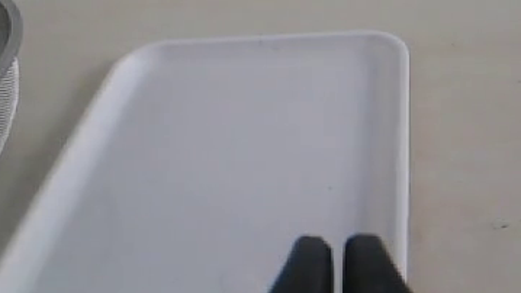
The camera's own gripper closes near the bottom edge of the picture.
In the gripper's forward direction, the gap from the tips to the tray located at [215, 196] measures 8.9 inches.
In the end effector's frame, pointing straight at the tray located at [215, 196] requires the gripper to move down.
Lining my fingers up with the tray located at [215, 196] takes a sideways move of 2.5 inches to the left.
